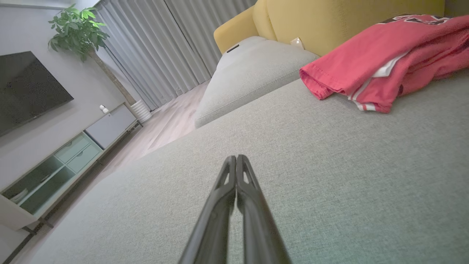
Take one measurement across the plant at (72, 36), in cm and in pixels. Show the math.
Actual span ~ 72.8 cm
Edge pixels: (54, 50), (93, 20)
Span in pixels = sqrt((93 - 54)**2 + (50 - 20)**2) = 49 px
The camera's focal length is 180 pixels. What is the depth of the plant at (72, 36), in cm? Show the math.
Distance from the camera = focal length * actual span / span in pixels = 180 * 72.8 / 49 = 267.4 cm
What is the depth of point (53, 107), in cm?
211.9
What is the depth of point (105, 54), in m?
3.447
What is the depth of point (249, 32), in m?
2.534
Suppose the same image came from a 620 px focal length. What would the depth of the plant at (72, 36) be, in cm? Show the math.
Distance from the camera = focal length * actual span / span in pixels = 620 * 72.8 / 49 = 921.1 cm
